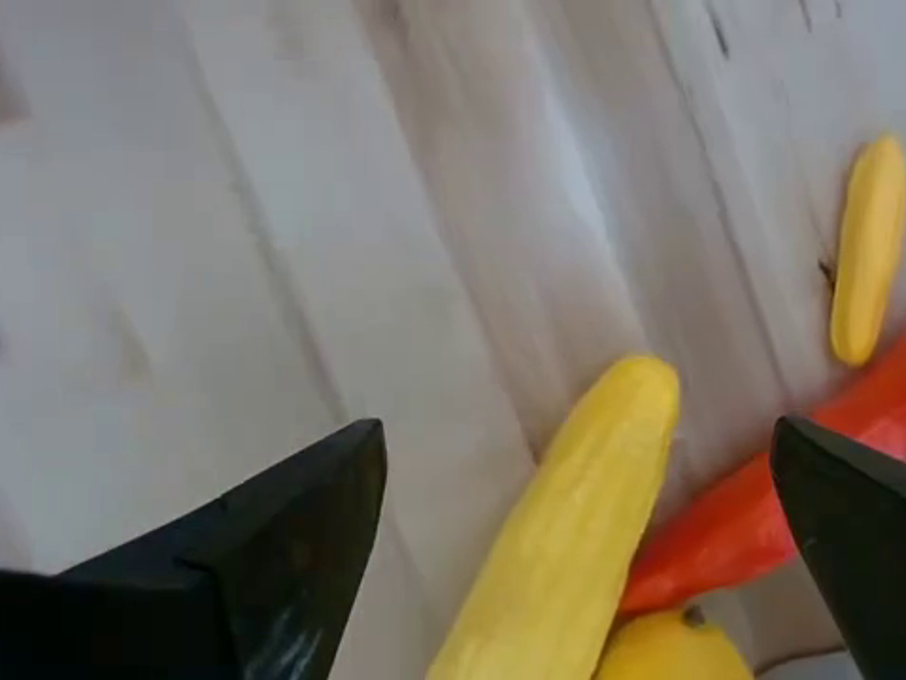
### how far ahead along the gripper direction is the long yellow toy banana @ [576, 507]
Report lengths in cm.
3.1 centimetres

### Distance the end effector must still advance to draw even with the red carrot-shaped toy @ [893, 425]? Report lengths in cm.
4.7 centimetres

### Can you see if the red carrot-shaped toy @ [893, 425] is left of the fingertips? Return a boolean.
False

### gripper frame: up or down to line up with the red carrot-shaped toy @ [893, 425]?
Down

